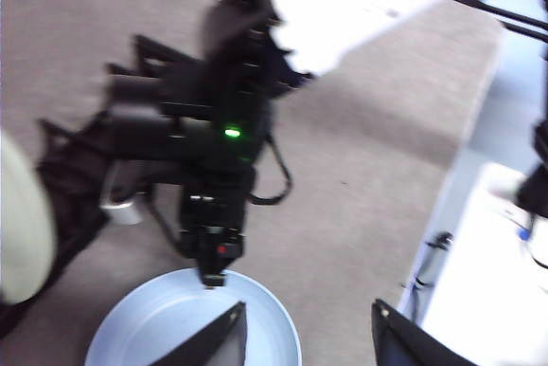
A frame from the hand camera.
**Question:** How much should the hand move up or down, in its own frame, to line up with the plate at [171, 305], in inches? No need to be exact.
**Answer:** 7in down.

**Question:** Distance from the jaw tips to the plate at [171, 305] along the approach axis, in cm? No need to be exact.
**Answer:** 29cm.

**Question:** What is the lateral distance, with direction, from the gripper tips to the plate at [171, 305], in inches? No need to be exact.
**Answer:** 6in to the left.

